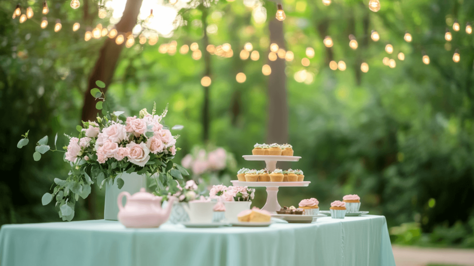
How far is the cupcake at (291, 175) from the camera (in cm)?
339.0
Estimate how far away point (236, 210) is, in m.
2.391
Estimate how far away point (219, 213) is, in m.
2.250
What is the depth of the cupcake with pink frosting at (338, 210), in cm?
308.4
